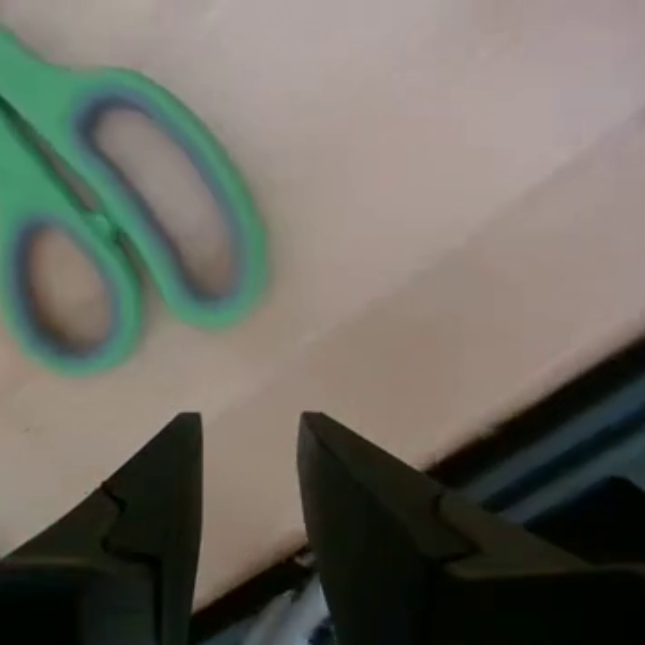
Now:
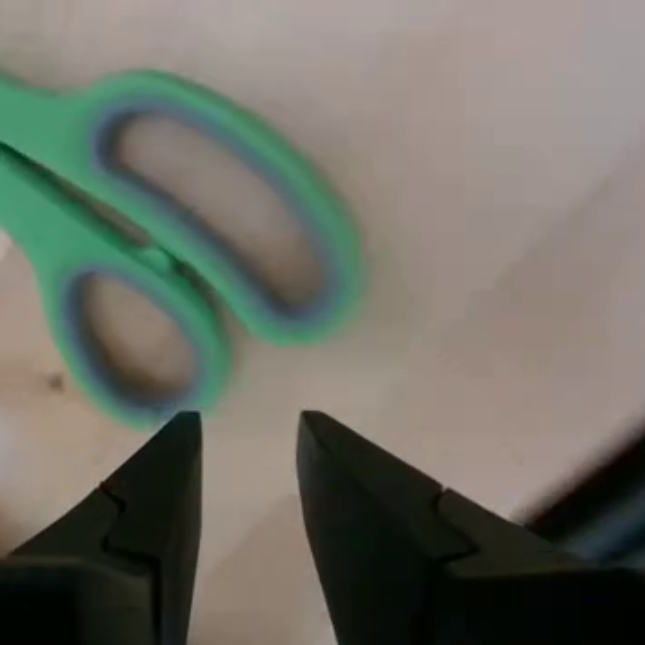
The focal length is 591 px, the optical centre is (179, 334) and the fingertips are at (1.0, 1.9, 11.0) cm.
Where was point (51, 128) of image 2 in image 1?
[47, 96]
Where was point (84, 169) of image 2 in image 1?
[64, 136]
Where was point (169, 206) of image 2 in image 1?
[124, 186]
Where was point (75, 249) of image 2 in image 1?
[35, 199]
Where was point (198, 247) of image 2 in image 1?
[139, 225]
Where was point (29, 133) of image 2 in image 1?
[27, 95]
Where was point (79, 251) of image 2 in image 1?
[38, 201]
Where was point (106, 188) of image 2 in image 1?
[78, 156]
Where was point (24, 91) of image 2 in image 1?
[31, 59]
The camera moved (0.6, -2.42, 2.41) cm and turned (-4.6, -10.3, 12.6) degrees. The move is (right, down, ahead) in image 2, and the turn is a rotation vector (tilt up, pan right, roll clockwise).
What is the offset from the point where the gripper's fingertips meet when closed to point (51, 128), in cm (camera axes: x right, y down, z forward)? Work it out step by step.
In image 1: (47, 96)
Lens distortion: small
With the camera's turn undone = (47, 96) rotated by (4.6, 10.3, -12.6) degrees = (98, 71)
Disparity in y = 71 - 128 = -57 px
Pixels from centre = 71 - 334 = -263 px
Depth = (focal length * move down - pixels from centre * move ahead) / disparity = (591 * (-2.42) - (-263) * 2.41) / (-57) = (-1430.22 - (-633.83)) / (-57) = -796.39 / (-57) = 14.0 cm
Right of the camera = (x - centre x) * depth / focal length = (51 - 179) * 14.0 / 591 = -3.0 cm
Down from the camera = (y - centre y) * depth / focal length = (128 - 334) * 14.0 / 591 = -4.9 cm
Offset = (right, down, depth) - fingertips = (-3.0, -4.9, 14.0) - (1.0, 1.9, 11.0) = (-4.0, -6.8, 3.0) cm
Between the fingers? no
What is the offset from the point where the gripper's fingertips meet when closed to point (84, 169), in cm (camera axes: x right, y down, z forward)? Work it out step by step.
In image 1: (64, 136)
Lens distortion: small
With the camera's turn undone = (64, 136) rotated by (4.6, 10.3, -12.6) degrees = (124, 106)
Disparity in y = 106 - 169 = -63 px
Pixels from centre = 106 - 334 = -228 px
Depth = (focal length * move down - pixels from centre * move ahead) / disparity = (591 * (-2.42) - (-228) * 2.41) / (-63) = (-1430.22 - (-549.48)) / (-63) = -880.74 / (-63) = 14.0 cm
Right of the camera = (x - centre x) * depth / focal length = (84 - 179) * 14.0 / 591 = -2.3 cm
Down from the camera = (y - centre y) * depth / focal length = (169 - 334) * 14.0 / 591 = -3.9 cm
Offset = (right, down, depth) - fingertips = (-2.3, -3.9, 14.0) - (1.0, 1.9, 11.0) = (-3.3, -5.8, 3.0) cm
Between the fingers? no
